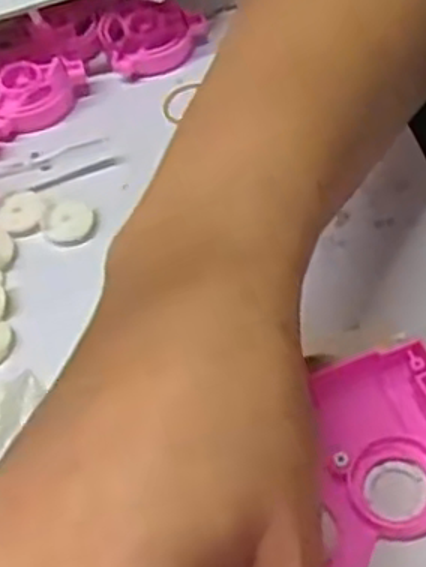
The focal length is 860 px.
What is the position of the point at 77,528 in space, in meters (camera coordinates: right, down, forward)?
(-0.025, 0.046, 0.167)

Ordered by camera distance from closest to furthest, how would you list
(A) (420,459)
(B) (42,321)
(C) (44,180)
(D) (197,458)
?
(D) (197,458), (A) (420,459), (B) (42,321), (C) (44,180)

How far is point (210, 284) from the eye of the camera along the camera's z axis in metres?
0.199

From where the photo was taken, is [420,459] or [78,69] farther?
[78,69]

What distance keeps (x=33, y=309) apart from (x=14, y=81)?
0.132 metres

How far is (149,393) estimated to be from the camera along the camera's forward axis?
181mm

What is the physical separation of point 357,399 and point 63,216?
168mm

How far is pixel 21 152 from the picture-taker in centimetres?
43.5

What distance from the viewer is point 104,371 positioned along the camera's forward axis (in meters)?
0.199

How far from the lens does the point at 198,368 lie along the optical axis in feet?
0.607

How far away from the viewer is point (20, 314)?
0.368m

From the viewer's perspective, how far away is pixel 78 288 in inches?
14.54

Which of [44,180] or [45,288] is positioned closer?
[45,288]

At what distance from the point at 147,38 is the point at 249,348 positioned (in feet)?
0.976

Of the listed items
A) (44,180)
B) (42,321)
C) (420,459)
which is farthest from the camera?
(44,180)

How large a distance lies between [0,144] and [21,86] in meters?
0.031

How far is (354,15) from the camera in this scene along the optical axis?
10.92 inches

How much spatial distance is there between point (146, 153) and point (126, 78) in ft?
0.181

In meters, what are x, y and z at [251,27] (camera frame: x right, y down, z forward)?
(0.013, -0.083, 0.278)

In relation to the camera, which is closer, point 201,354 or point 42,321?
point 201,354

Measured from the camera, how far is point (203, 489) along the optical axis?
17.1 centimetres

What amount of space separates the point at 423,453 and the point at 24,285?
0.188 metres

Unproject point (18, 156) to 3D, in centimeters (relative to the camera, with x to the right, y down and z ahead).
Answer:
(-9.5, -6.3, 43.5)
